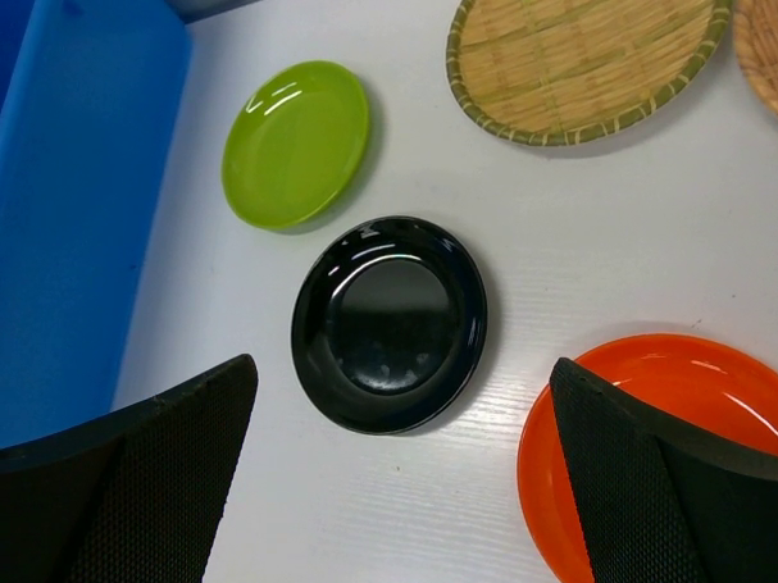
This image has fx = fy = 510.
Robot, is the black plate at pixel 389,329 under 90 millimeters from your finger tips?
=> nope
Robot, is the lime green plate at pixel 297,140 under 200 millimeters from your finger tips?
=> nope
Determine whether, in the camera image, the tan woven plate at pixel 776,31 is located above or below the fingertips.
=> above
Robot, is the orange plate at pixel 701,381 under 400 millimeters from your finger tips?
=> yep
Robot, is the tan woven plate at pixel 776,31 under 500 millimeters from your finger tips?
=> yep
